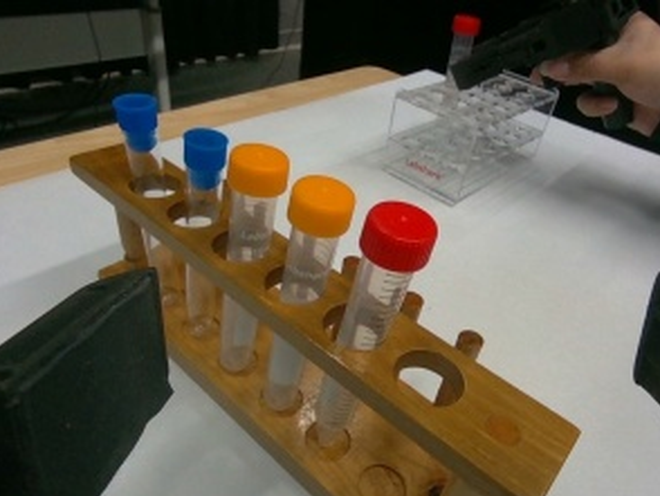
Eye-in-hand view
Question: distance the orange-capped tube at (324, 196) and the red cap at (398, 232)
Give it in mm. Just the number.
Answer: 32

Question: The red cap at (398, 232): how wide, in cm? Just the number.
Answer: 2.0

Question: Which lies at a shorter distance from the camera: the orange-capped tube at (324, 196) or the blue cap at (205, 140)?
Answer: orange-capped tube

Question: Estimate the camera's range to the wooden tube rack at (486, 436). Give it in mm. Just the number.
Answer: 139

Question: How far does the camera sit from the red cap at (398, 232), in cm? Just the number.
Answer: 13.4

